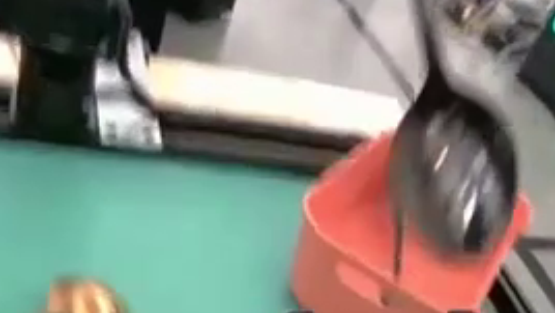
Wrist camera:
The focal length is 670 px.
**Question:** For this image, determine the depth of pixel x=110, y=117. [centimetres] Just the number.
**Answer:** 56.5

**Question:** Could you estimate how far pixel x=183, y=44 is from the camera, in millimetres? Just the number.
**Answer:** 2490

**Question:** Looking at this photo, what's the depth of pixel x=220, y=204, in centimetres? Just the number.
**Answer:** 55.0

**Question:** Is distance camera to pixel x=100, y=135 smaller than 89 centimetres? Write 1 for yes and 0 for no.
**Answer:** 1

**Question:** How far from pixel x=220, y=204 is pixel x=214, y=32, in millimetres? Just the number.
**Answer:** 2177

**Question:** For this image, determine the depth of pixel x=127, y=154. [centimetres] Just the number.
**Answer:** 56.3

